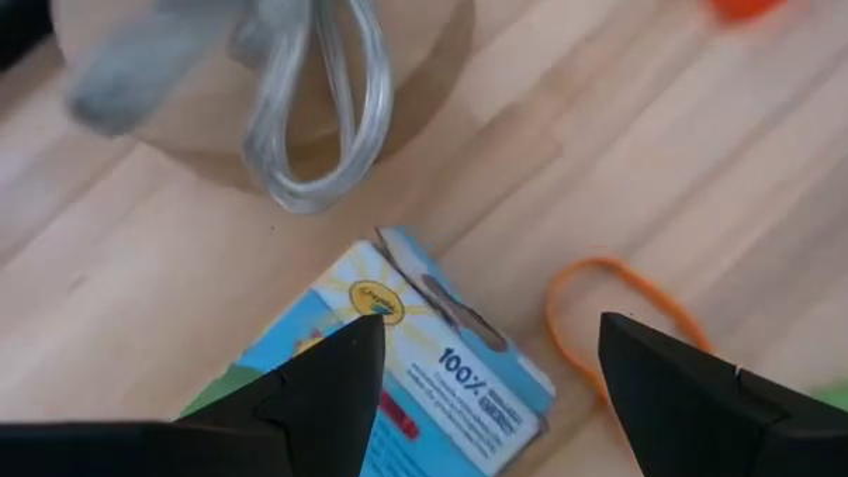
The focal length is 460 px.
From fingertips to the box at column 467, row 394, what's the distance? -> 0.022 meters
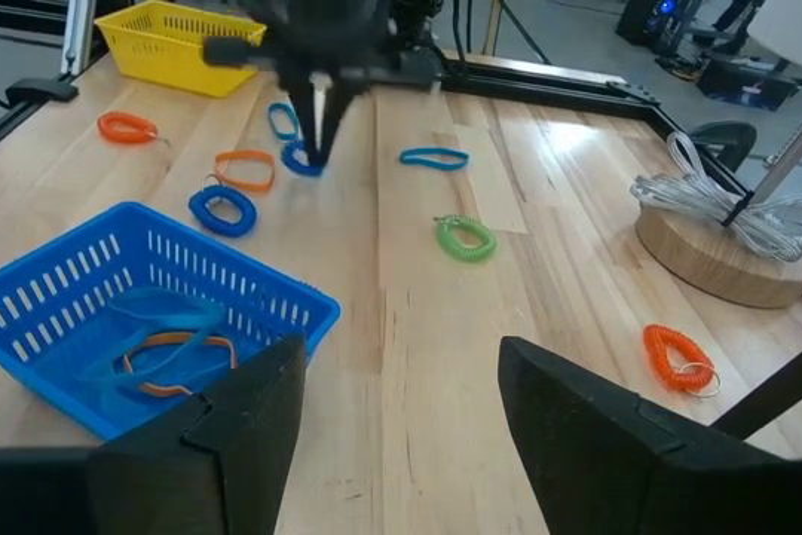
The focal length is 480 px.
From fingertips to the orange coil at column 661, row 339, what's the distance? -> 0.307 meters
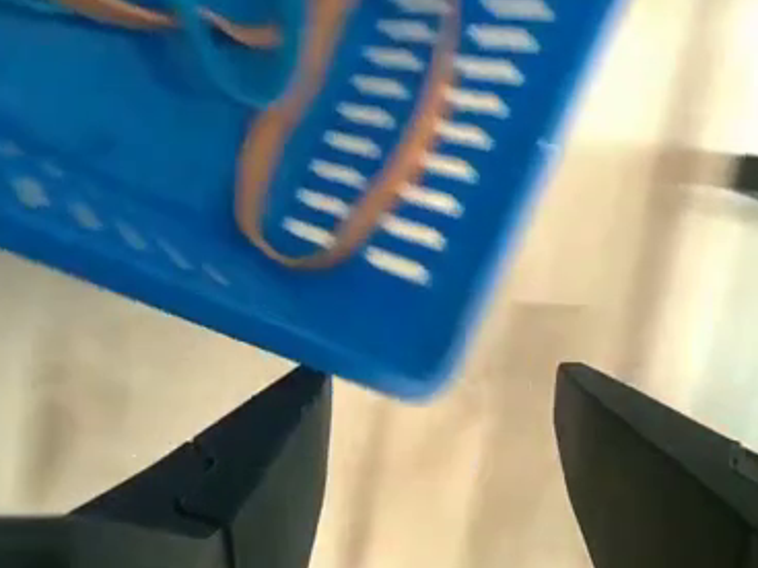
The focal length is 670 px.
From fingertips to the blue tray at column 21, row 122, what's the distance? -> 0.088 meters
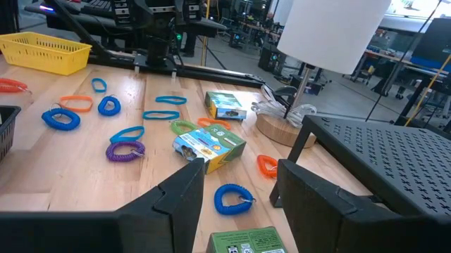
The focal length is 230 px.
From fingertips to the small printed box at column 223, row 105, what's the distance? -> 0.420 meters
